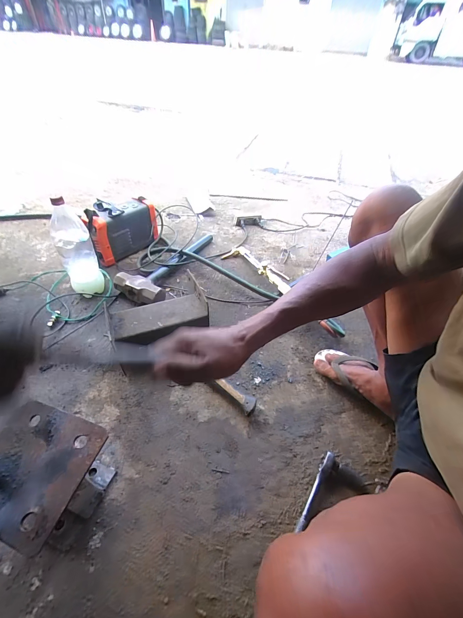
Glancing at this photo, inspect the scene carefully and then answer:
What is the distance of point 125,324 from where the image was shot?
26.05 inches

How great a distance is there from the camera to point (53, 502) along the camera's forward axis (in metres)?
0.29

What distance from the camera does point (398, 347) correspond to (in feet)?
1.50

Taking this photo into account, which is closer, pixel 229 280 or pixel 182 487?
pixel 182 487

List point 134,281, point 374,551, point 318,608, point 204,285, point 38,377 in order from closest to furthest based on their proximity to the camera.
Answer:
point 318,608 < point 374,551 < point 38,377 < point 134,281 < point 204,285

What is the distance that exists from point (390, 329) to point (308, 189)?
159.5 cm

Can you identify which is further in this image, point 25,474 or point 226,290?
point 226,290

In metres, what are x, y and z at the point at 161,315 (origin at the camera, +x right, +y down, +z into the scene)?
(-0.174, 0.017, 0.685)

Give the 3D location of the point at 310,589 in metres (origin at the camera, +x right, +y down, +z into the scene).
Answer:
(0.046, 0.163, 0.159)

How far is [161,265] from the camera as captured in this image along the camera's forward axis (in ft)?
3.02

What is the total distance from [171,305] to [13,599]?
562mm

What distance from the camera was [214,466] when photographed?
0.54 m

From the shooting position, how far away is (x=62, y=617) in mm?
394

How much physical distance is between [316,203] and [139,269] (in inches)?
44.49

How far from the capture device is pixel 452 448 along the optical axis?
23.5 cm

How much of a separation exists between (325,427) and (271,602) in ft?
1.51

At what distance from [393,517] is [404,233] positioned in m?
0.28

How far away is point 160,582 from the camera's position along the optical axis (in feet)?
1.38

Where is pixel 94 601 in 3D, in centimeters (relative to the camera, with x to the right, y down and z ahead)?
(-20.3, 43.2, 40.4)

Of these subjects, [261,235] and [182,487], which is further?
[261,235]

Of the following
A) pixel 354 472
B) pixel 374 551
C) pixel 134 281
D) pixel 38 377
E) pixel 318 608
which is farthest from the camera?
pixel 134 281

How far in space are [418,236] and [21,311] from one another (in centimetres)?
96.5

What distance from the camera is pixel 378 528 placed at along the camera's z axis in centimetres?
20.4
